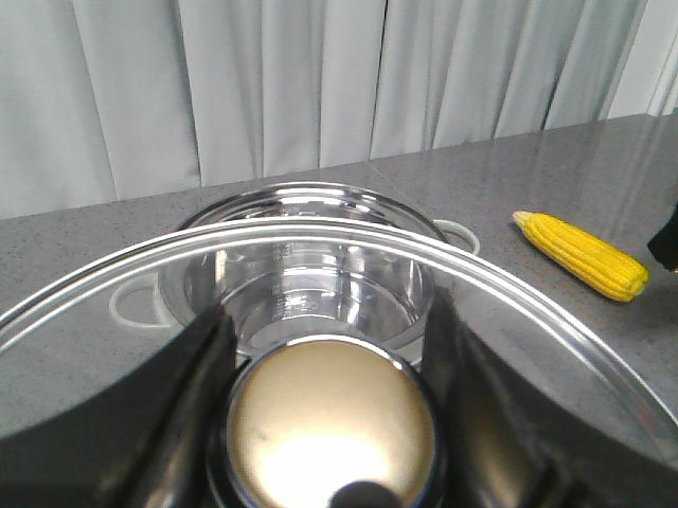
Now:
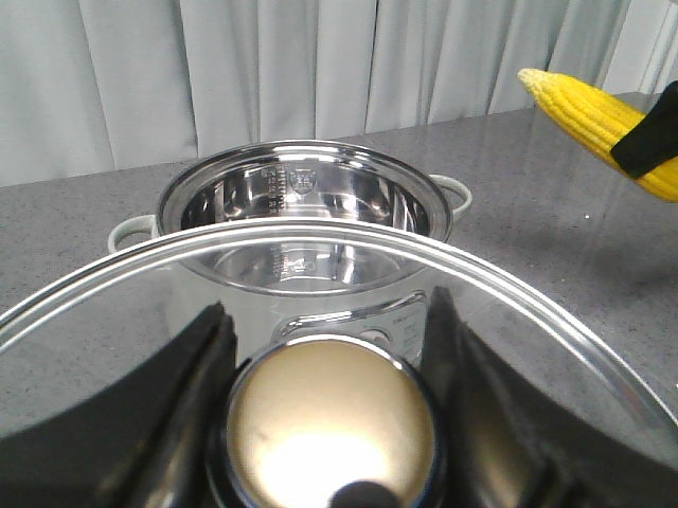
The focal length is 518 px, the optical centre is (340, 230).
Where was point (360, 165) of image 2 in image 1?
[367, 209]
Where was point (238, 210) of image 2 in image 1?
[241, 255]
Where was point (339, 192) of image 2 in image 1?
hidden
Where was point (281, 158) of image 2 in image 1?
[284, 201]
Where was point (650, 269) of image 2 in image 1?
[662, 310]
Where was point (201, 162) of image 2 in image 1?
[204, 207]
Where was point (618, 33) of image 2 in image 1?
[626, 55]
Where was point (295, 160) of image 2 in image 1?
[299, 203]
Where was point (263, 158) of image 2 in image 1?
[266, 201]
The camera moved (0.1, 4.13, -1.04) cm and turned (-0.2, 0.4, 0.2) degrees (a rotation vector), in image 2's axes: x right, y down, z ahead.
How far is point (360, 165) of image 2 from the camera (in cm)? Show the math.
In image 1: (367, 209)
Lens distortion: small
Without the rotation = (367, 209) rotated by (0.2, -0.4, -0.2) degrees = (363, 207)
Shift in y = 207 - 165 = 42 px
Pixels from centre = 207 - 230 = -23 px
Depth = (focal length * move down - pixels from centre * move ahead) / shift = (518 * 4.13 - (-23) * (-1.04)) / 42 = (2139.34 - 23.92) / 42 = 2115.42 / 42 = 50.4 cm
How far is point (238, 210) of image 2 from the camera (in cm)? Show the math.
In image 1: (241, 255)
Lens distortion: small
Without the rotation = (241, 255) rotated by (0.2, -0.4, -0.2) degrees = (237, 254)
Shift in y = 254 - 210 = 44 px
Pixels from centre = 254 - 230 = 24 px
Depth = (focal length * move down - pixels from centre * move ahead) / shift = (518 * 4.13 - 24 * (-1.04)) / 44 = (2139.34 - (-24.96)) / 44 = 2164.3 / 44 = 49.2 cm
